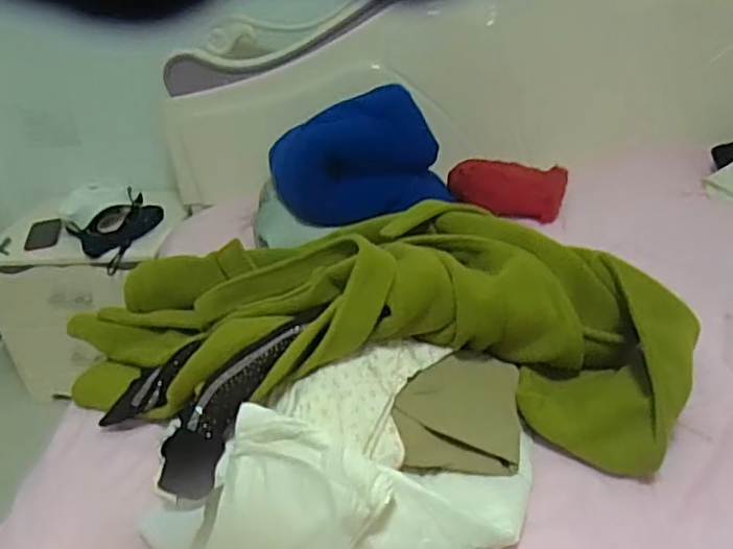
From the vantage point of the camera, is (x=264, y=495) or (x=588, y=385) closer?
(x=264, y=495)

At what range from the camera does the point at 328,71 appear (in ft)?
5.574

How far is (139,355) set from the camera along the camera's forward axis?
1.062 metres

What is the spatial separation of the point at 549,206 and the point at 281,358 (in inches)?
28.76

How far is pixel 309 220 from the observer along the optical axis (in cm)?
130.6

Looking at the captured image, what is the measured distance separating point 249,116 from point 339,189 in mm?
545

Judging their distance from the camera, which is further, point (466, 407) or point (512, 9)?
point (512, 9)

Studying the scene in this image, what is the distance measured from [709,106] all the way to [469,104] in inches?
23.94

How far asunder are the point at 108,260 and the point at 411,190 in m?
0.757

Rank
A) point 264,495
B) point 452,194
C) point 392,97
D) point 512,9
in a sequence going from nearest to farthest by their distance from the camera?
point 264,495 → point 392,97 → point 452,194 → point 512,9

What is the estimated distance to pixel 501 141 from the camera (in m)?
1.761

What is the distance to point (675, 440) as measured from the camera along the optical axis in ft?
2.473

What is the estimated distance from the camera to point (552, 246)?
2.852 ft

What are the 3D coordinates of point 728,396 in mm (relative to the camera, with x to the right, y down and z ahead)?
(442, 149, 786)

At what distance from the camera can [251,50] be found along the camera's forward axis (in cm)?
160.5

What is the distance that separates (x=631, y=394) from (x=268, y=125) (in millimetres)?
1235

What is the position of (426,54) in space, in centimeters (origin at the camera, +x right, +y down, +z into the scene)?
(15.8, -57.9, 169.3)

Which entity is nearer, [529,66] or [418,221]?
[418,221]

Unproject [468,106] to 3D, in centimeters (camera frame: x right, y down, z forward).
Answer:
(27.5, -45.3, 173.8)

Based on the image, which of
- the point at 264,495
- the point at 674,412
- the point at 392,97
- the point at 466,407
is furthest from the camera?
the point at 392,97

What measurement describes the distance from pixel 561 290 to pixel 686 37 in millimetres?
1154

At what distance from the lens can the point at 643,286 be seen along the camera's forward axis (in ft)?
2.557

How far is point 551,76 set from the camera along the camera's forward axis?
1721 millimetres
